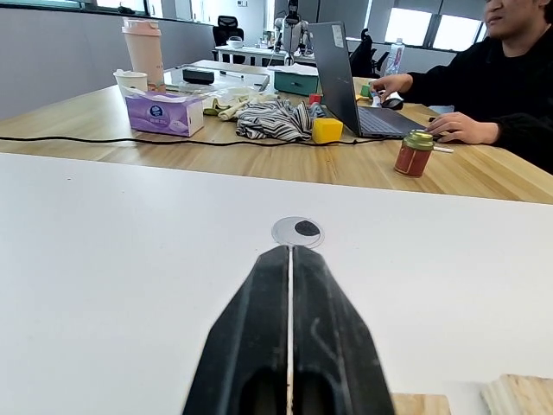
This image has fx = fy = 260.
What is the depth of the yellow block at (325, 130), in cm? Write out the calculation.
Physical size ≈ 6.2 cm
Endpoints: (313, 130), (341, 130)
Apparent size = 341 − 313 = 28 px
Depth = focal length × physical size ÷ apparent size = 260 × 6.2 ÷ 28 = 57.6 cm
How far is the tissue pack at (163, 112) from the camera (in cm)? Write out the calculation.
Physical size ≈ 7.5 cm
Endpoints: (161, 133), (166, 94)
Apparent size = √((166 − 161)² + (133 − 94)²) = 39 px
Depth = focal length × physical size ÷ apparent size = 260 × 7.5 ÷ 39 = 50.0 cm
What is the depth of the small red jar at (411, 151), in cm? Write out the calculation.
Physical size ≈ 4.8 cm
Endpoints: (401, 147), (428, 158)
Apparent size = √((428 − 401)² + (158 − 147)²) = 29 px
Depth = focal length × physical size ÷ apparent size = 260 × 4.8 ÷ 29 = 43.0 cm
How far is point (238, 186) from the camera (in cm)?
35.9
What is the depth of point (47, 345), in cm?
17.1
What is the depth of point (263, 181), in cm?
37.4
